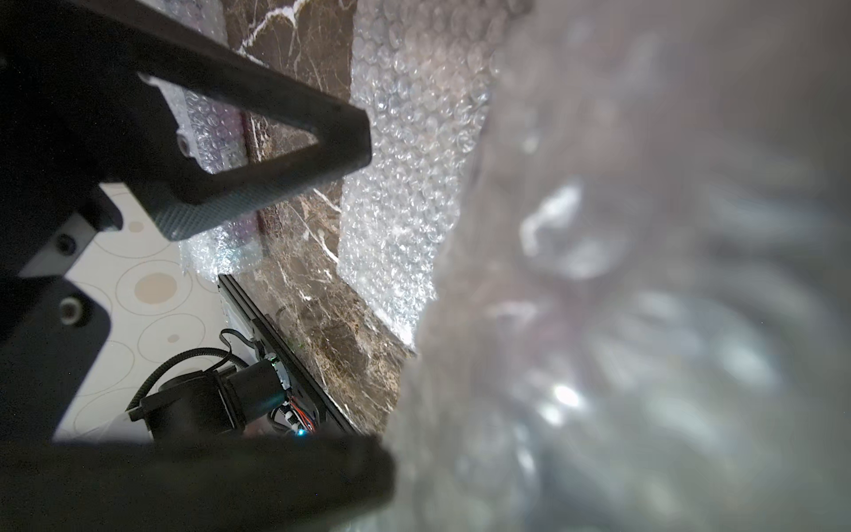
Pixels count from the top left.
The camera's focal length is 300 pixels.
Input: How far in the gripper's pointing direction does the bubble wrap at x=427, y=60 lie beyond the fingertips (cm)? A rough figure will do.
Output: 10
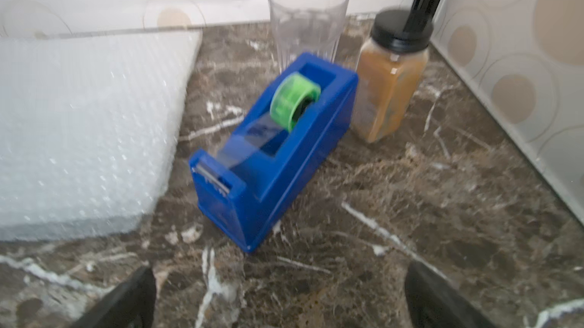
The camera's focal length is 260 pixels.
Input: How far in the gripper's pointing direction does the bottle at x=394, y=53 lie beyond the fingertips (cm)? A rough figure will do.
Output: 14
